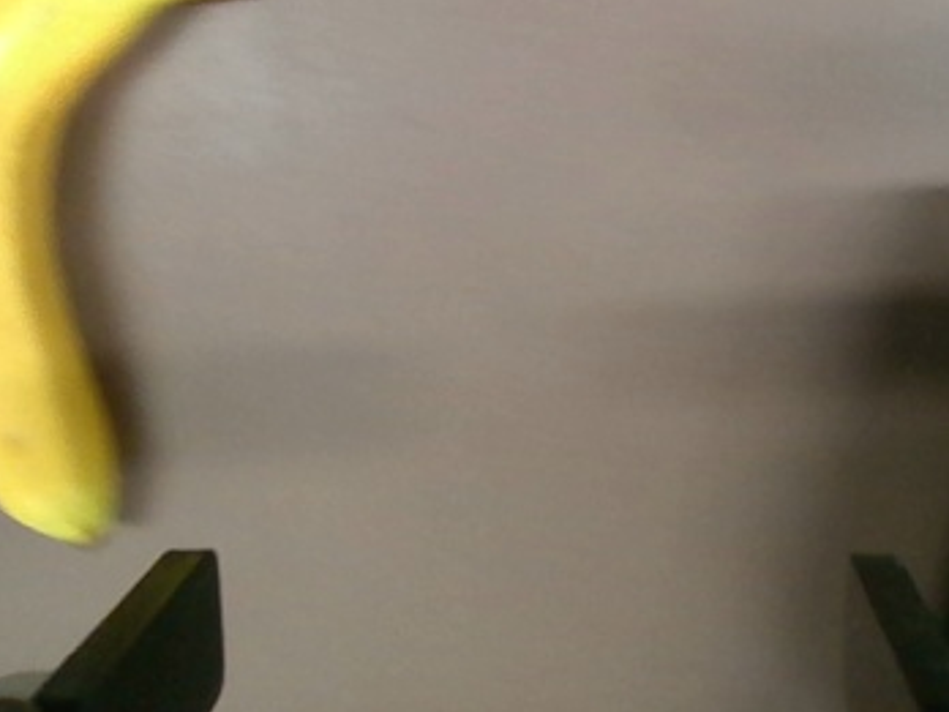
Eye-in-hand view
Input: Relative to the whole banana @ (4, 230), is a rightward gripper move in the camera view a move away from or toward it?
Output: away from
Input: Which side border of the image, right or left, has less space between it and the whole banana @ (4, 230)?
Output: left
